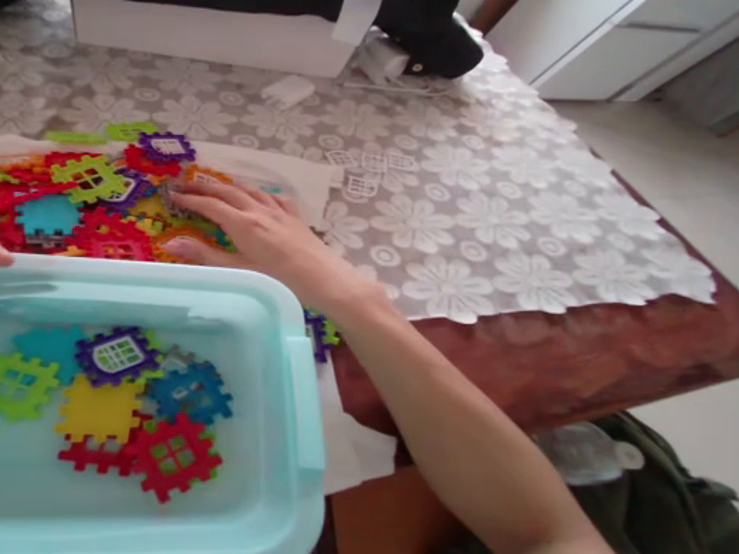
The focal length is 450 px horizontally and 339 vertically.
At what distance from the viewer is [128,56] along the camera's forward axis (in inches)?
17.90

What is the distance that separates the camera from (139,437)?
0.919ft

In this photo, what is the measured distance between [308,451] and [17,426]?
0.637 ft

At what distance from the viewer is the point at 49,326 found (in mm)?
290

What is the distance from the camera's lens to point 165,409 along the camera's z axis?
0.300 m

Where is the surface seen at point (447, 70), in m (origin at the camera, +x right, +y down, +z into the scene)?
(0.107, -0.381, 0.659)

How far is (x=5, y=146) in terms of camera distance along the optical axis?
0.306 metres

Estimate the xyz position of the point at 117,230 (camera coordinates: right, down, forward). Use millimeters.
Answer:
(-196, -46, 319)

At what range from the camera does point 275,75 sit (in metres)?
0.547

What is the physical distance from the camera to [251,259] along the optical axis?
322 mm

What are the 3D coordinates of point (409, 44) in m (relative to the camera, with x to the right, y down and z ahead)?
(0.051, -0.376, 0.559)

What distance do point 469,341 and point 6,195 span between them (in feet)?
1.421

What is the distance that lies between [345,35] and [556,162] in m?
0.359

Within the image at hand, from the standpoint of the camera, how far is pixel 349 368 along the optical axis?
401 millimetres

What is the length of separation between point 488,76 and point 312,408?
0.744m

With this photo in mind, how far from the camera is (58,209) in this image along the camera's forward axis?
0.297 meters

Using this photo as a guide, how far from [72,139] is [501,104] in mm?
606

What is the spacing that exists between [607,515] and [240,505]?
537mm
